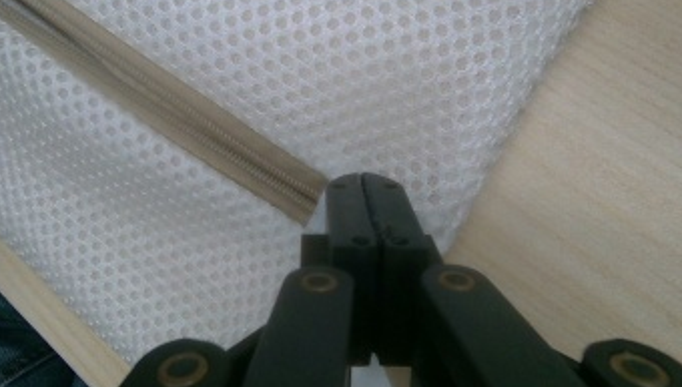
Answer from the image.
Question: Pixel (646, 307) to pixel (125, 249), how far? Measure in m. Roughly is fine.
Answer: I get 0.12 m.

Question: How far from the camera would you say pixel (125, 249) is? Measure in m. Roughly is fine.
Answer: That's 0.11 m.

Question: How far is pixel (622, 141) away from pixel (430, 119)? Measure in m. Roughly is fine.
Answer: That's roughly 0.05 m.

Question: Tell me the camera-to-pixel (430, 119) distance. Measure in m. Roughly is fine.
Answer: Pixel (430, 119) sits about 0.10 m away.

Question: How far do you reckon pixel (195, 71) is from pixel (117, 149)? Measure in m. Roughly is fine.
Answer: Around 0.03 m.

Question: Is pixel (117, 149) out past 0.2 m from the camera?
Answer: no

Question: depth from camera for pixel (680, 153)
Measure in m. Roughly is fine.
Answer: Close to 0.10 m.

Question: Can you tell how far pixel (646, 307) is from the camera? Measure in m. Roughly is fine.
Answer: It's roughly 0.11 m from the lens.

